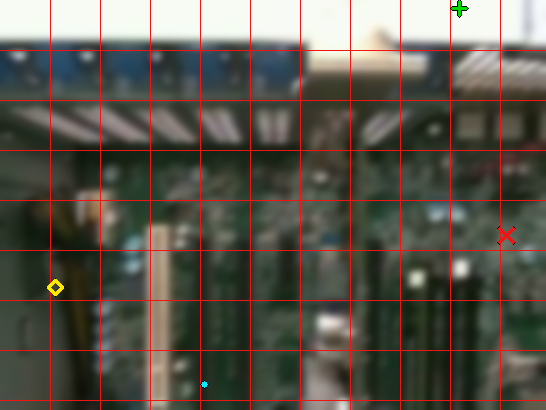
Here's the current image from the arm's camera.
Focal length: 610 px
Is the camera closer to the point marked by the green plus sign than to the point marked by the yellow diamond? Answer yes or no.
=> Yes.
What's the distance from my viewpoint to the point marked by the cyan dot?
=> Around 285 millimeters.
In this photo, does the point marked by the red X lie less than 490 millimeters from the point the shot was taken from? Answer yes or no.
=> Yes.
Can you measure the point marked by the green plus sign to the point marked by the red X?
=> Around 173 millimeters.
